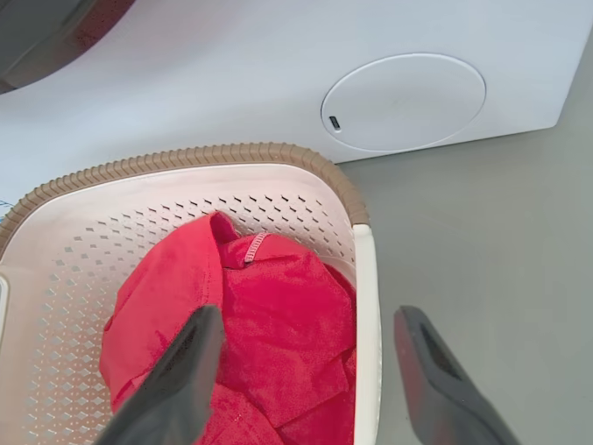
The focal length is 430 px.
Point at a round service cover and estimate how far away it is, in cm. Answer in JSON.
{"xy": [402, 101], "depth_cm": 26.0}
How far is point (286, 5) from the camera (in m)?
0.181
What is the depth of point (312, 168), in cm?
24.5
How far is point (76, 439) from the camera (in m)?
0.337
